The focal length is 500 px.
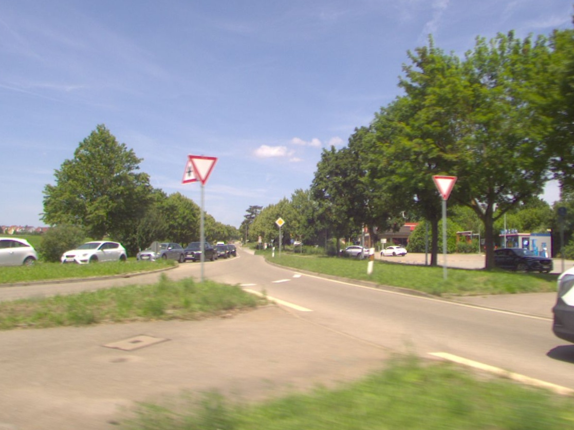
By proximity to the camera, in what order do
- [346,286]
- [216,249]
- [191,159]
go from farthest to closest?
[216,249] > [346,286] > [191,159]

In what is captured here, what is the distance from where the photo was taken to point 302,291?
14.2 meters

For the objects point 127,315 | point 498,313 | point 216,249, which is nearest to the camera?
point 127,315

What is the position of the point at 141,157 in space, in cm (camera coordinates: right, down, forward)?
(-1238, -465, 4289)

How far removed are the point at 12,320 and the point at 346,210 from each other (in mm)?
36625

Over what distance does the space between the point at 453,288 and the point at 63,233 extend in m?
30.2

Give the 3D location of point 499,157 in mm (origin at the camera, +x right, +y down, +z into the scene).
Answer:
(9757, -2530, 23194)

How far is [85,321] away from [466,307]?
8856 millimetres

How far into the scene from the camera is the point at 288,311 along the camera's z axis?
30.9 feet

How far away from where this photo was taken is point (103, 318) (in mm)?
8211

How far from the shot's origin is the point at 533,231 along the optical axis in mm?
78545

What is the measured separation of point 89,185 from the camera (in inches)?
1707

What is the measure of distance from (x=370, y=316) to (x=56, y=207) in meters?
37.1

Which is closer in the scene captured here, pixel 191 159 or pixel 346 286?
pixel 191 159

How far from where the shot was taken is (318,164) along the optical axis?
55.3 meters

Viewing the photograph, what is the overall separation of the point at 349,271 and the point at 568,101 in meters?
9.72

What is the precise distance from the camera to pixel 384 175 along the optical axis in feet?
92.8

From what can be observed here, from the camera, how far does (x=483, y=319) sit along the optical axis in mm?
10107

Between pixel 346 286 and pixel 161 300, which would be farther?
pixel 346 286

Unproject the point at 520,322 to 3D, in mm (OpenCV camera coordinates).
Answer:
(4640, 2053, 9971)

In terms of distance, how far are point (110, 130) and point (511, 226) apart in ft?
203

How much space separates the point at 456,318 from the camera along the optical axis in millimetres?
9897

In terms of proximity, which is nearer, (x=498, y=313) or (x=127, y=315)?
(x=127, y=315)
